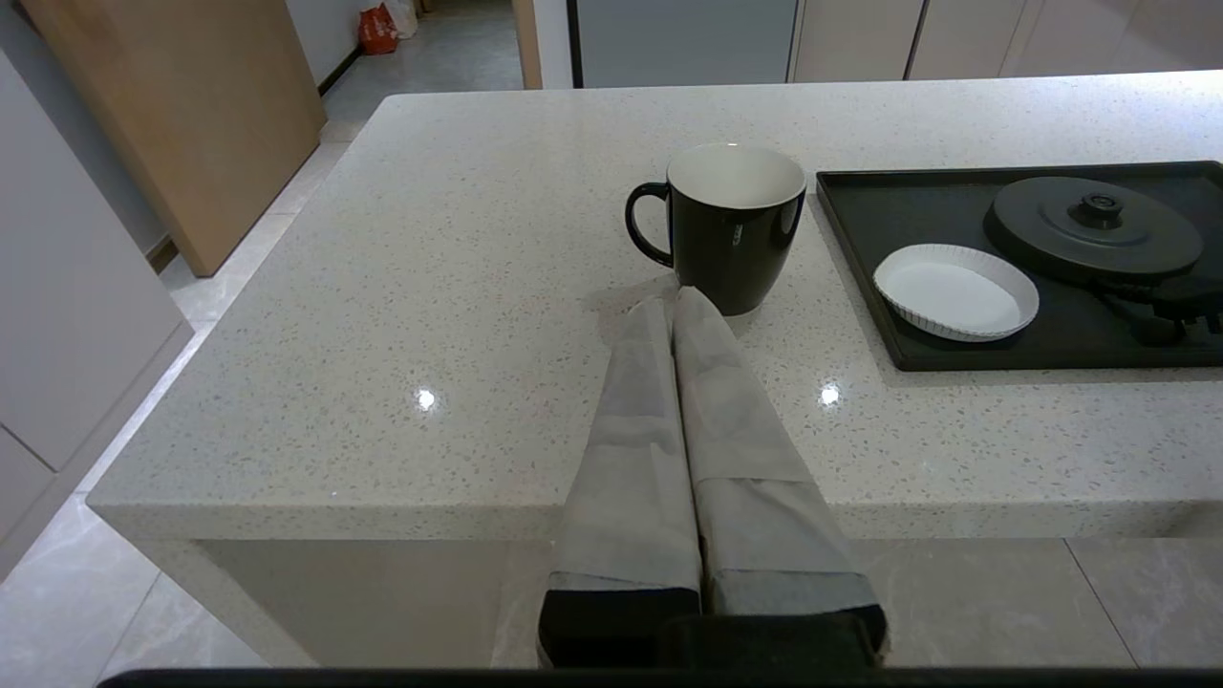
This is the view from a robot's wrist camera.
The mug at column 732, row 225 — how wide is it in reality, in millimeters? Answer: 99 mm
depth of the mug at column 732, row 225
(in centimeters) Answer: 38.3 cm
